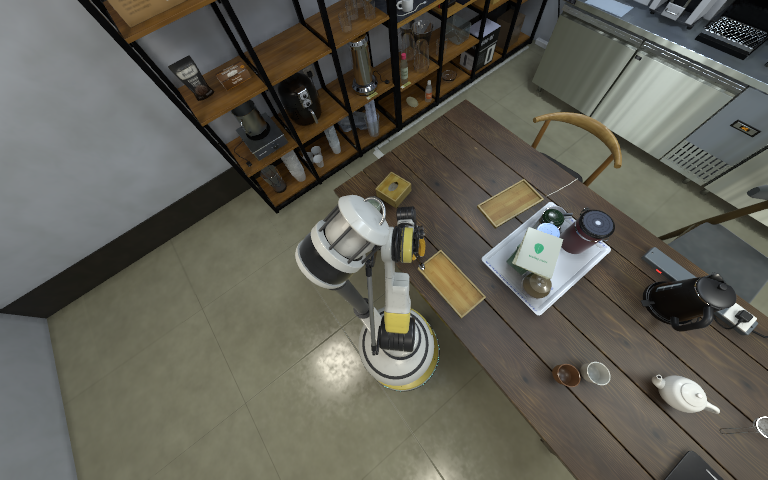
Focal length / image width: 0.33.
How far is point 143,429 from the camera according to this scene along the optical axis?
1885 millimetres

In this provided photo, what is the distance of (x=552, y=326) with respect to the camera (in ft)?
3.946

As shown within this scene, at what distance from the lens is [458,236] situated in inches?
55.54

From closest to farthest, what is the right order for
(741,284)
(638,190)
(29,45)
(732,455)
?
(732,455) < (29,45) < (741,284) < (638,190)

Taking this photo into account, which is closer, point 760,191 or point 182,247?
point 760,191

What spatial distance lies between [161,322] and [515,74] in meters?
3.920

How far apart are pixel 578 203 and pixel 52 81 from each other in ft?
8.892

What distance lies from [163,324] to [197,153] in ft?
4.401

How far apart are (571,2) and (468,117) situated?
4.302ft

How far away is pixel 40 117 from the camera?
4.788 ft

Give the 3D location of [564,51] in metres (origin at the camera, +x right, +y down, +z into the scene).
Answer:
(1.457, -1.522, 2.257)

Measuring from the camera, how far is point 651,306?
118.2 centimetres

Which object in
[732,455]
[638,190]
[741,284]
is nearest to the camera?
[732,455]

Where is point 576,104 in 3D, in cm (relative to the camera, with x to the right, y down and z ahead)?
(167.5, -117.9, 243.3)

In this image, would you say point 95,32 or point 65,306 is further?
point 65,306

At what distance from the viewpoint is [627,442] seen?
102.4 cm

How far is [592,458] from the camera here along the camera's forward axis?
1.015m

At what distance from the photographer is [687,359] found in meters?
1.107

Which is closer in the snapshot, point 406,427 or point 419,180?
point 419,180

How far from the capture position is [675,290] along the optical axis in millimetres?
1084

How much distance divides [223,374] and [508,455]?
1.919m

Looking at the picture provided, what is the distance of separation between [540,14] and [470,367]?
3.340 m

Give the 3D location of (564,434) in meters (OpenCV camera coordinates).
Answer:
(0.679, 0.731, 1.051)
